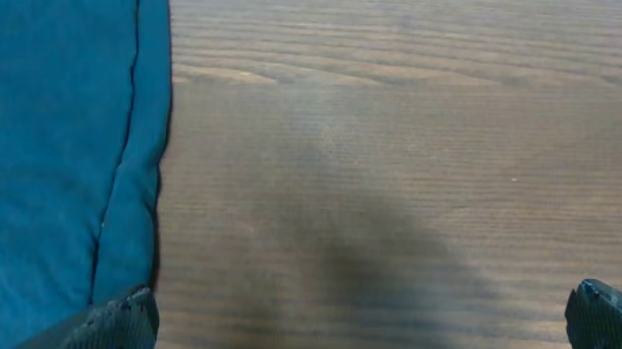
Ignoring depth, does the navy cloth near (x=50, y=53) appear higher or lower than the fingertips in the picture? higher
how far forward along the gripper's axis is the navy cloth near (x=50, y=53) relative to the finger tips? roughly 9.0 inches
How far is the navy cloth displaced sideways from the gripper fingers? left by 8.6 inches
